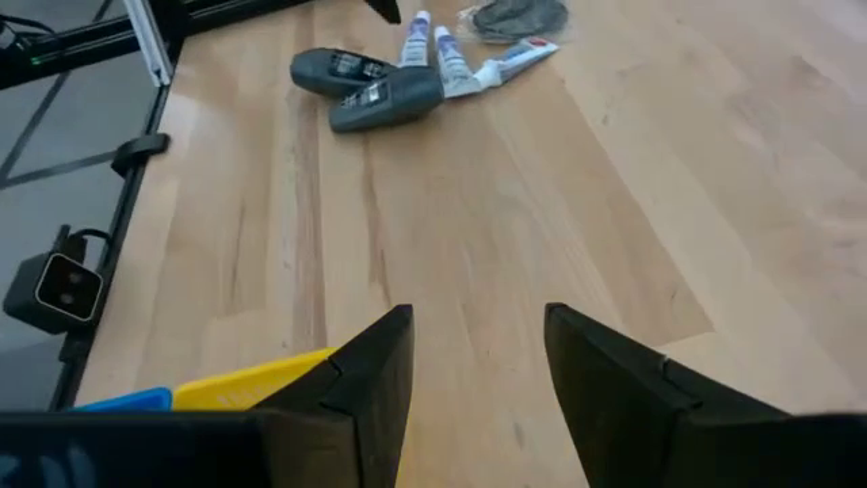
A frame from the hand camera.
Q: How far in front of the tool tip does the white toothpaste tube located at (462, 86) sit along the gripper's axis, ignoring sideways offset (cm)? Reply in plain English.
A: The forward distance from the fingertips along the gripper's pointing direction to the white toothpaste tube located at (462, 86) is 34.1 cm.
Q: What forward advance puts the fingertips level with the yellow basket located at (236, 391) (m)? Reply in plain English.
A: Ignoring sideways offset, the yellow basket located at (236, 391) is ahead of the fingertips along the gripper's axis by 0.095 m.
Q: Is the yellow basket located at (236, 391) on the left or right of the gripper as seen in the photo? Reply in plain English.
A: Compared with the jaws, the yellow basket located at (236, 391) is off to the left.
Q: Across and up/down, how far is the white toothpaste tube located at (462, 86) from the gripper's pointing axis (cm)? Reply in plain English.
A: To center the white toothpaste tube located at (462, 86) on the tool axis, the gripper moves 1.3 cm right and 5.3 cm up.
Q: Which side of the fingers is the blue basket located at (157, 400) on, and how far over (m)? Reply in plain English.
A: For the fingers to line up with the blue basket located at (157, 400), the hand should shift 0.156 m left.
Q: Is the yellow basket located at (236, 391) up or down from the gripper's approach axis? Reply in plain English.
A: In gripper coordinates, pointing straight at the yellow basket located at (236, 391) requires the gripper to move down.
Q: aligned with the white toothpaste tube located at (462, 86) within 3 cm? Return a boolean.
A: False
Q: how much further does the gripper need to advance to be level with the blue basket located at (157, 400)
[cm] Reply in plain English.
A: Looking down the gripper's axis, the fingertips are behind the blue basket located at (157, 400) by 9.0 cm.
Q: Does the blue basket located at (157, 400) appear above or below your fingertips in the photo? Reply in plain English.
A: The blue basket located at (157, 400) appears below the fingertips in the photo.
